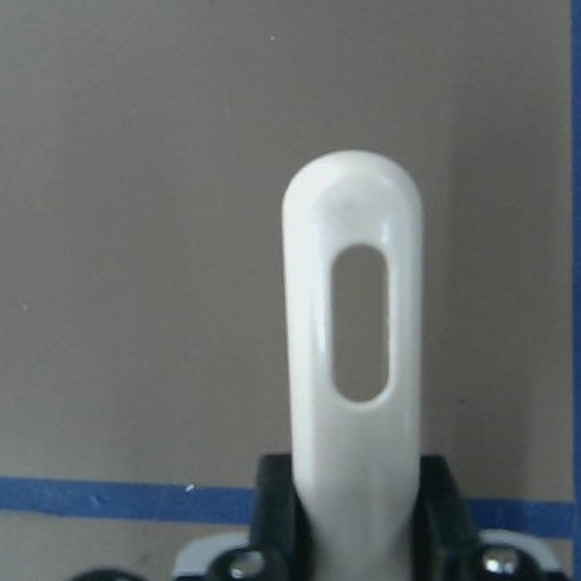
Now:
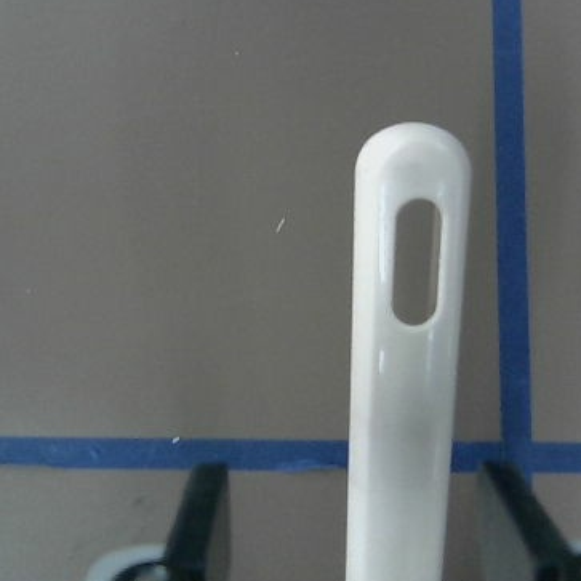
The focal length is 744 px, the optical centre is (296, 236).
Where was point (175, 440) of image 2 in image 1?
[189, 488]
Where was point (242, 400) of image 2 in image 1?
[268, 443]
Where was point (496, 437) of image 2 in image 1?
[567, 497]
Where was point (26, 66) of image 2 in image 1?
[30, 49]
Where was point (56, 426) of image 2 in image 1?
[52, 466]
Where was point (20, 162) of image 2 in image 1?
[20, 159]
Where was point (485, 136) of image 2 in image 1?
[561, 141]
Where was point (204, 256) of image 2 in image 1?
[228, 273]
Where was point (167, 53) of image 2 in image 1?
[191, 37]
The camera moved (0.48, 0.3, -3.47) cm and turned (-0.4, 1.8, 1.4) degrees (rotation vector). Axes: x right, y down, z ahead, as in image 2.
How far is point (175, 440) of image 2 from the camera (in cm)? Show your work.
Match in image 1: (189, 488)
Lens distortion: small
With the camera's turn undone = (189, 488) rotated by (0.4, -1.8, -1.4) degrees = (171, 486)
Shift in y = 486 - 440 = 46 px
Pixels from centre = 486 - 236 = 250 px
Depth = (focal length * move down - pixels from centre * move ahead) / shift = (744 * 0.3 - 250 * (-3.47)) / 46 = (223.2 - (-867.5)) / 46 = 1090.7 / 46 = 23.7 cm
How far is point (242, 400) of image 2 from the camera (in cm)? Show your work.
Match in image 1: (268, 443)
Lens distortion: small
With the camera's turn undone = (268, 443) rotated by (0.4, -1.8, -1.4) degrees = (250, 439)
Shift in y = 439 - 400 = 39 px
Pixels from centre = 439 - 236 = 203 px
Depth = (focal length * move down - pixels from centre * move ahead) / shift = (744 * 0.3 - 203 * (-3.47)) / 39 = (223.2 - (-704.41)) / 39 = 927.61 / 39 = 23.8 cm
